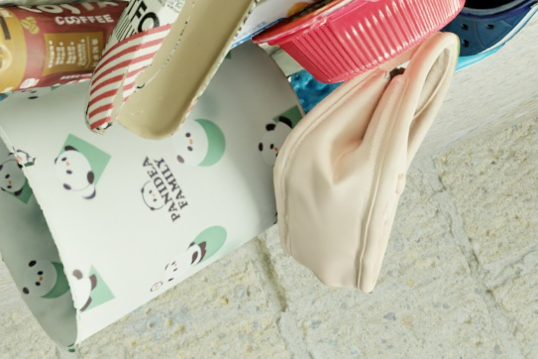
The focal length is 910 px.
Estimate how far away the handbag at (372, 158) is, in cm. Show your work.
Opposite edges: (435, 33), (339, 287)
Physical span ≈ 23.4 cm
Apparent span = √((435 − 339)² + (287 − 33)²) = 272 px
Depth = focal length × physical span ÷ apparent span = 910 × 23.4 ÷ 272 = 78.3 cm
